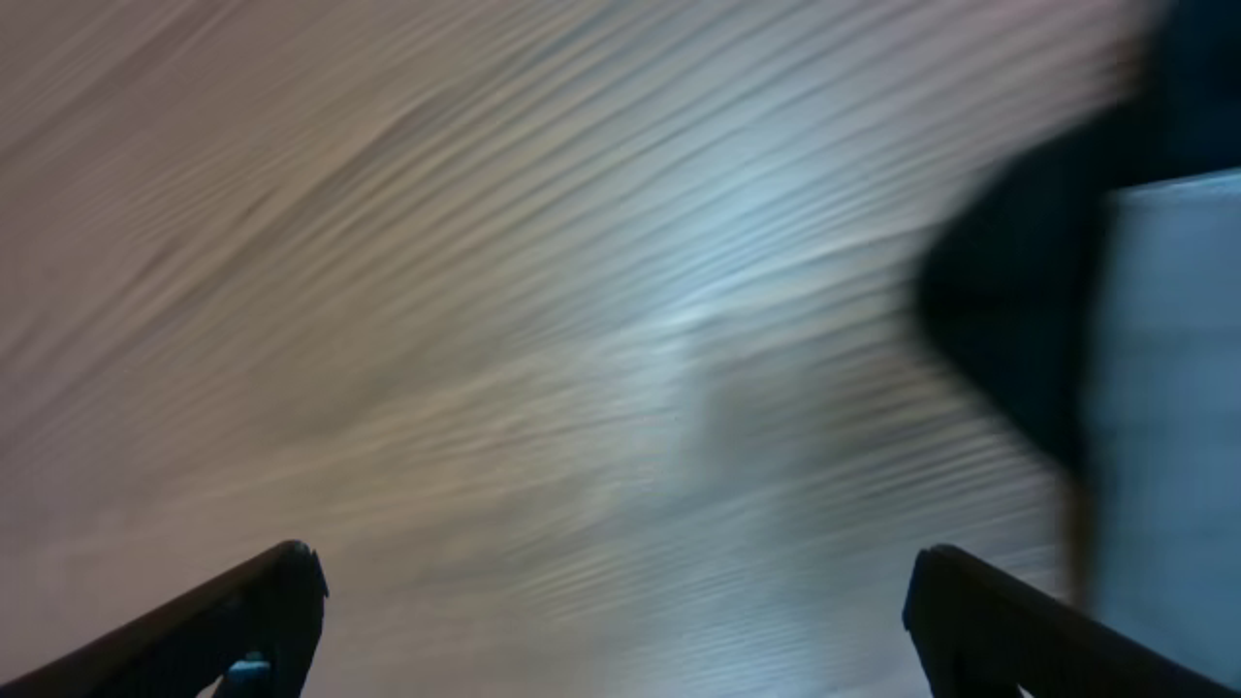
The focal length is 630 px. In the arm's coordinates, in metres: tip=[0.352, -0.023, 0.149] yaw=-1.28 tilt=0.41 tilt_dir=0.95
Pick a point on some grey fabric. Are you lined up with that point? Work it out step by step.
Grey fabric: at (1166, 361)
Where the gripper would land: (721, 393)
Gap right in the image ≈ 0.135 m
Gap up in the image ≈ 0.021 m
Image right, in the arm's axes = (cos(yaw), sin(yaw)) = (cos(-1.28), sin(-1.28)) = (0.287, -0.958)
Image up, in the arm's axes = (-sin(yaw), cos(yaw)) = (0.958, 0.287)
Move = gap right × image right + gap up × image up = 0.135 × (0.287, -0.958) + 0.021 × (0.958, 0.287) = (0.059, -0.123) m
Target = tip + move = (0.352, -0.023) + (0.059, -0.123) = (0.411, -0.146) m
Length of the move = √(0.059² + (-0.123)²) = 0.136 m
Lined up (within 0.02 m)? 0.136 ≥ 0.02, so no
